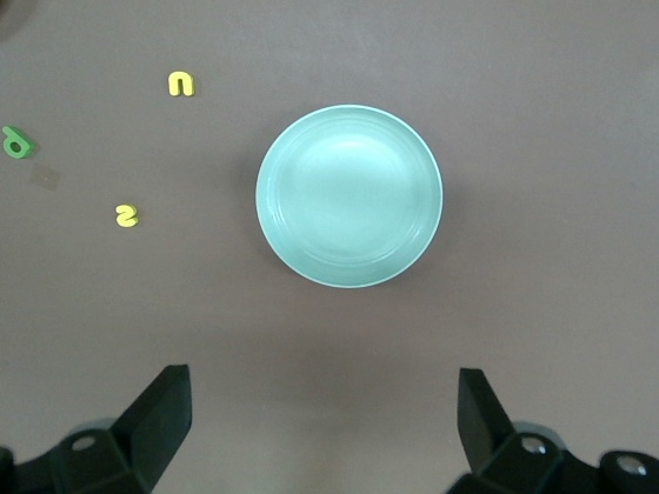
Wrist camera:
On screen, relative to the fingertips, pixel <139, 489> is lower.
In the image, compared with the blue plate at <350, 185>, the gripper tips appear lower.
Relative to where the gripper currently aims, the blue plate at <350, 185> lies 4 mm to the right and 51 mm up.
